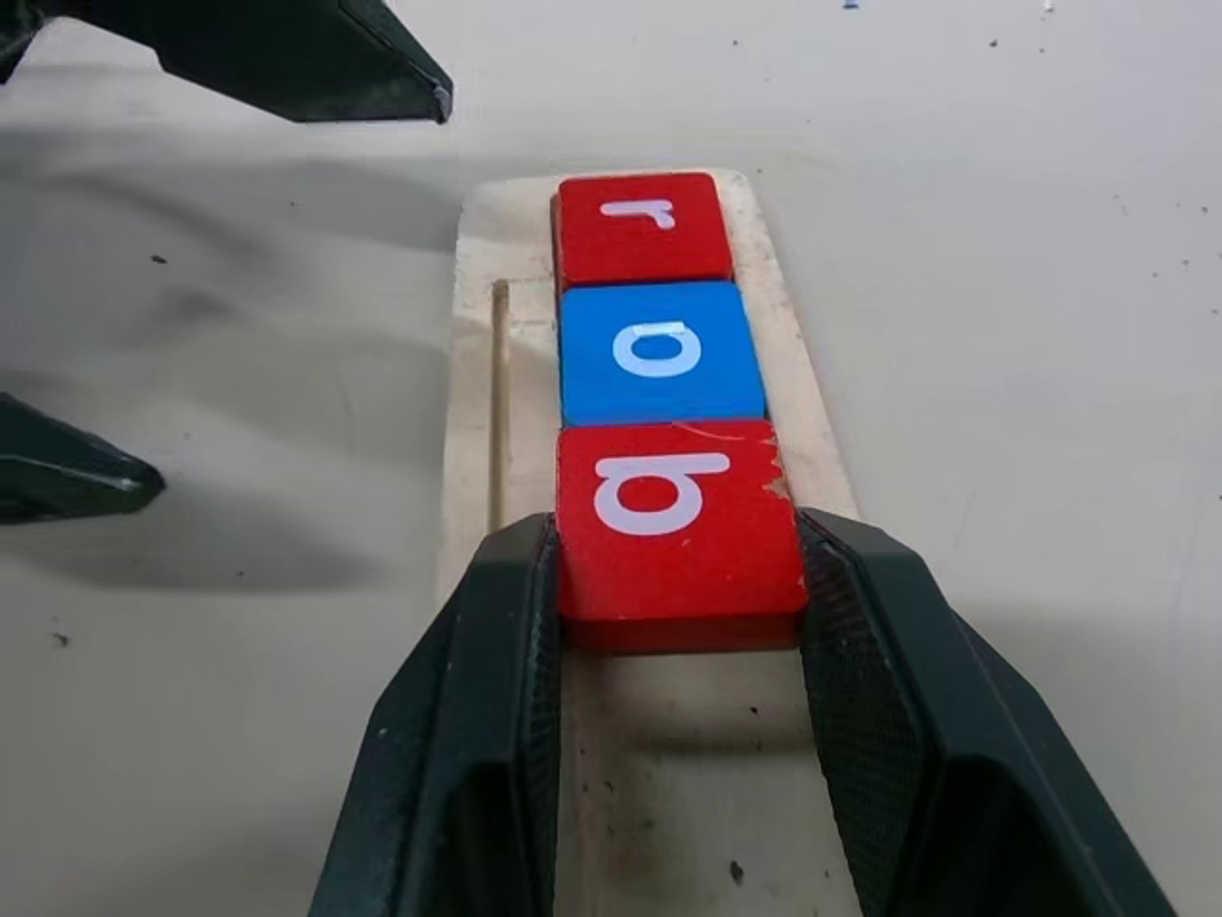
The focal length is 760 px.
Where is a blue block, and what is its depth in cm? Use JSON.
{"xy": [652, 352], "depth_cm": 11.9}
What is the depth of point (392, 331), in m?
0.14
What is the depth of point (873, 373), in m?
0.13
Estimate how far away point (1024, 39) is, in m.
0.20
